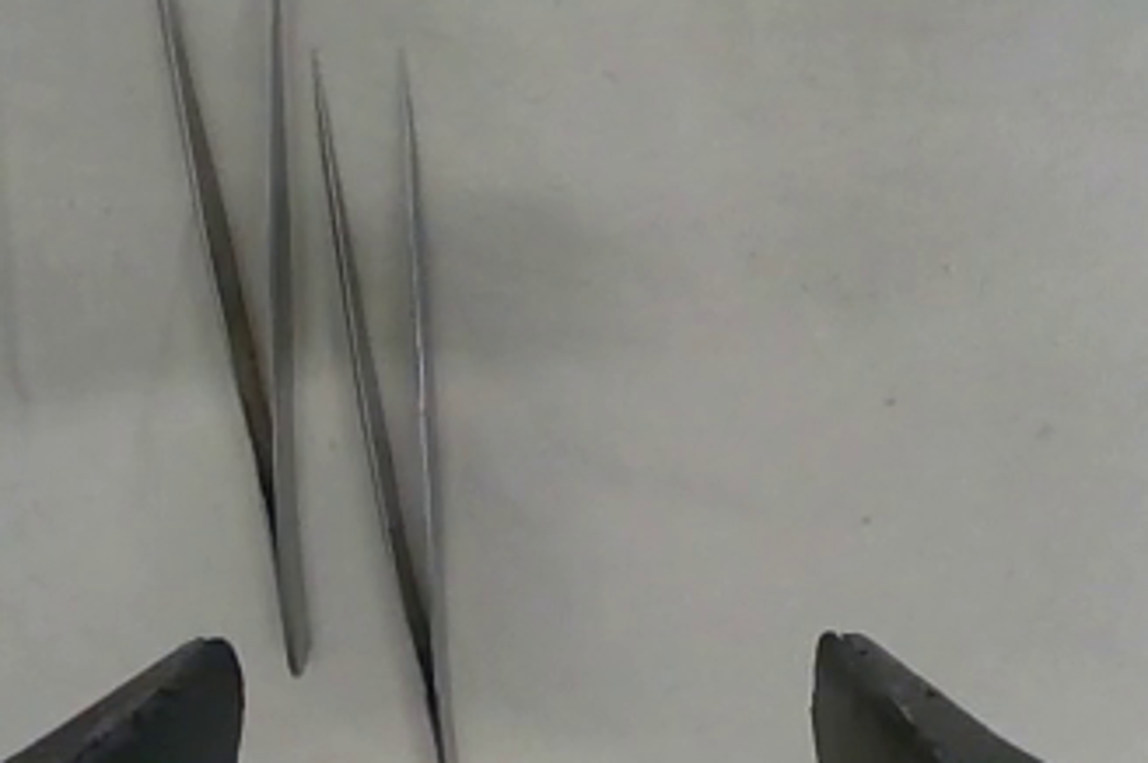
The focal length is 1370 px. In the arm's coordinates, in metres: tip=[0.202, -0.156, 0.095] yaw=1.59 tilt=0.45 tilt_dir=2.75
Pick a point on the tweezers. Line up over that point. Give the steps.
Tweezers: at (267, 397)
Going straight down, the gripper lands at: (449, 371)
Offset right in the image ≈ -0.029 m
Offset up in the image ≈ -0.002 m
Image right, in the arm's axes = (cos(yaw), sin(yaw)) = (cos(1.59), sin(1.59)) = (-0.019, 1.000)
Image up, in the arm's axes = (-sin(yaw), cos(yaw)) = (-1.000, -0.019)
Move = offset right × image right + offset up × image up = -0.029 × (-0.019, 1.000) + (-0.002) × (-1.000, -0.019) = (0.003, -0.029) m
Target = tip + move = (0.202, -0.156) + (0.003, -0.029) = (0.205, -0.185) m
Distance to move = √(0.003² + (-0.029)²) = 0.029 m
Lined up before the move (within 0.02 m)? 0.029 ≥ 0.02, so no
